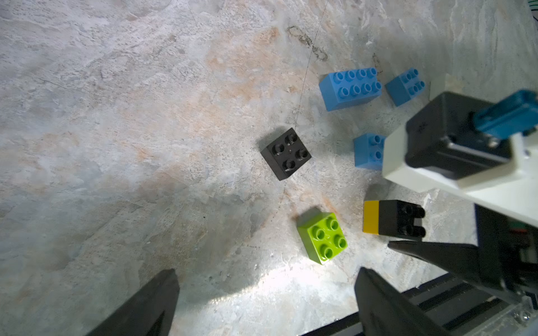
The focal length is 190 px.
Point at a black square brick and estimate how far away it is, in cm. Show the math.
Position in the image: (286, 153)
Endpoints: (269, 167), (302, 143)
Size in pixels = √((302 - 269)² + (167 - 143)²) = 41 px
Actual size ≈ 3.6 cm
Distance from the camera = focal length × actual size / size in pixels = 190 × 3.6 / 41 = 16.7 cm
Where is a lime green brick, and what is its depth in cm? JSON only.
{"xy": [321, 237], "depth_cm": 16.0}
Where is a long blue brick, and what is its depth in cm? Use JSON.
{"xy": [350, 87], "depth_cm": 20.1}
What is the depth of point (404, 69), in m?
0.263
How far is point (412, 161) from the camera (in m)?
0.110
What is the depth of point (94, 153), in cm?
13.9
